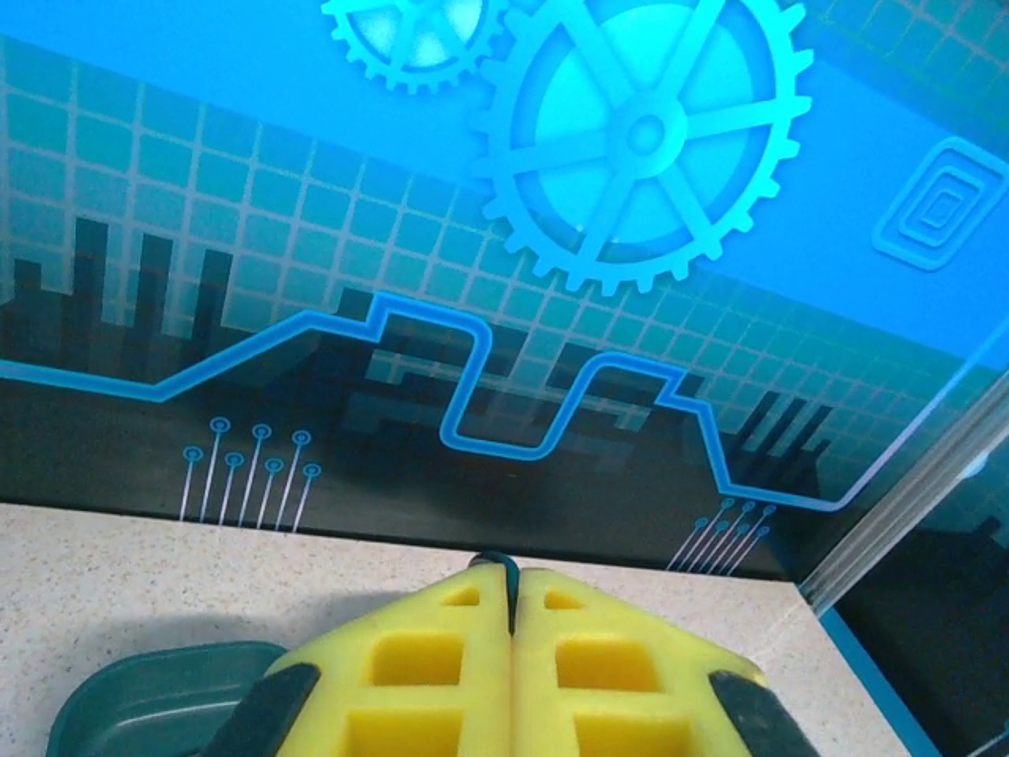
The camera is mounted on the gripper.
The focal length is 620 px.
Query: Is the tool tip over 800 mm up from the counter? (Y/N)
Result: N
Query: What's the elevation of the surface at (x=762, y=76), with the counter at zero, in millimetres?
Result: 561 mm
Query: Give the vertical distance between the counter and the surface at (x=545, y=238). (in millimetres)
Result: 380 mm
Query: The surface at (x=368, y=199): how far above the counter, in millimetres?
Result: 367 mm
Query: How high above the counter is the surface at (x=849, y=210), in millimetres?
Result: 498 mm
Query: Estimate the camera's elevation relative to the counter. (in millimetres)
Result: 527 mm
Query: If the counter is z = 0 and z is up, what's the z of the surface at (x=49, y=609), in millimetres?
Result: 0 mm
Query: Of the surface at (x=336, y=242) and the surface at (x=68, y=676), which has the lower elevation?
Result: the surface at (x=68, y=676)
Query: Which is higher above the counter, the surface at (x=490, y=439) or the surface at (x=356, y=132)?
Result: the surface at (x=356, y=132)
